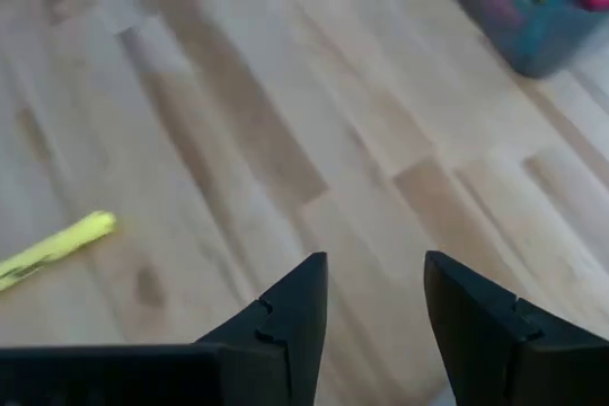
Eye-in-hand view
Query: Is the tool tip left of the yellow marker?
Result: no
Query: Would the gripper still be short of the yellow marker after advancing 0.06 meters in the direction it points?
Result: yes
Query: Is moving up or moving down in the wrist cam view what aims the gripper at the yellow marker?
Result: down
